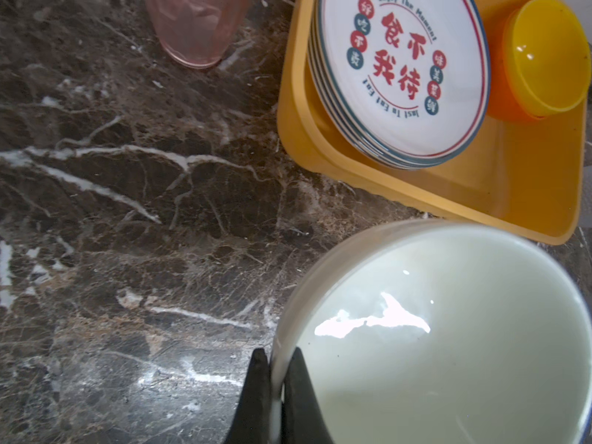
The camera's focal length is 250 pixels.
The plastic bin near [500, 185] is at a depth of 35 cm.
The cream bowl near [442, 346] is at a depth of 13 cm.
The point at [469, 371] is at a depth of 12 cm.
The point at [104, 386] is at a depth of 16 cm.
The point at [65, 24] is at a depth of 16 cm.
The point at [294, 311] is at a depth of 8 cm.
